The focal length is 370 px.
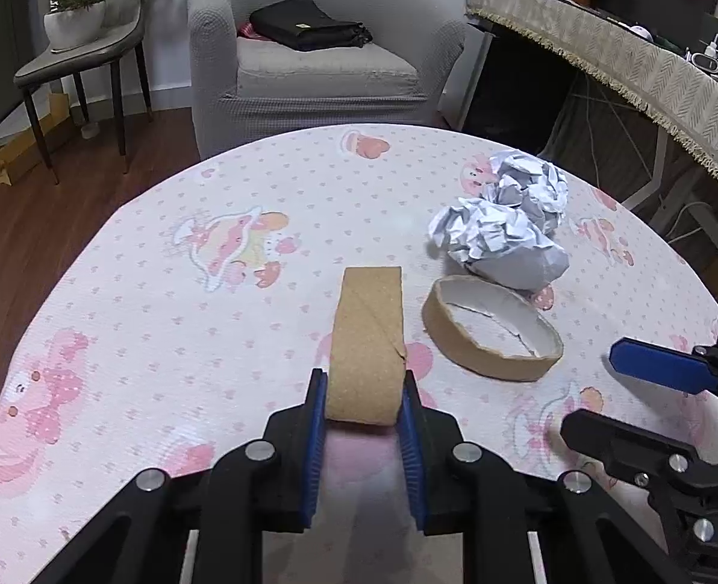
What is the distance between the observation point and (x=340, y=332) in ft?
0.373

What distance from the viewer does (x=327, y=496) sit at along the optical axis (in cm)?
10.8

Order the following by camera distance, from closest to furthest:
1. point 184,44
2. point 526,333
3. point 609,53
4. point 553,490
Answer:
point 553,490
point 526,333
point 609,53
point 184,44

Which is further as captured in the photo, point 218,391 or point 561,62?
point 561,62

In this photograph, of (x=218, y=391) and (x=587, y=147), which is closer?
(x=218, y=391)

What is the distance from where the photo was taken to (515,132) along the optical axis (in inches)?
55.10

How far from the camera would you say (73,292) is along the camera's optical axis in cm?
13.6

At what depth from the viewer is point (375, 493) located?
0.111 metres

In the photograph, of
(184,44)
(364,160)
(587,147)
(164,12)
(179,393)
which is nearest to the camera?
(179,393)

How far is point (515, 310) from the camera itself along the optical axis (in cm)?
15.5

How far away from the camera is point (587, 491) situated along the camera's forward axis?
60 mm

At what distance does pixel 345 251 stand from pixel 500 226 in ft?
0.244

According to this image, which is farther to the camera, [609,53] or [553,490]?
[609,53]

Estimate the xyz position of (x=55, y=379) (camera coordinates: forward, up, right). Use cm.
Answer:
(11.0, -3.6, -12.4)

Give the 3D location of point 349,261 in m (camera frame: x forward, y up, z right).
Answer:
(0.174, 0.014, -0.005)

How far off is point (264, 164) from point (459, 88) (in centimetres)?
140.2

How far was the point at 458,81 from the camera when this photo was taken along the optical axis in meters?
1.305

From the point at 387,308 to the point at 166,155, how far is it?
1.235 meters

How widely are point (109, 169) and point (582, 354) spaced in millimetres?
1341

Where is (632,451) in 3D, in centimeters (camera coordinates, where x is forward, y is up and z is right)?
(8.9, -5.3, 9.0)

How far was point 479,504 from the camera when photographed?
0.202ft

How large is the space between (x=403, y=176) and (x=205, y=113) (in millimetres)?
767

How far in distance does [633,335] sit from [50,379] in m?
0.296
